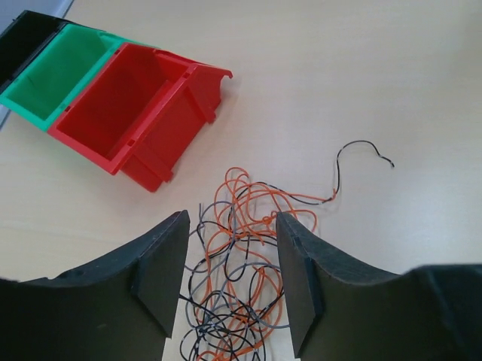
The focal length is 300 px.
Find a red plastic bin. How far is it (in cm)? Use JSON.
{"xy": [128, 124], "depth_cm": 39.7}
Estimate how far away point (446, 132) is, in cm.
28.9
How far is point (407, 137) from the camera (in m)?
0.297
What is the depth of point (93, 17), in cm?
55.0
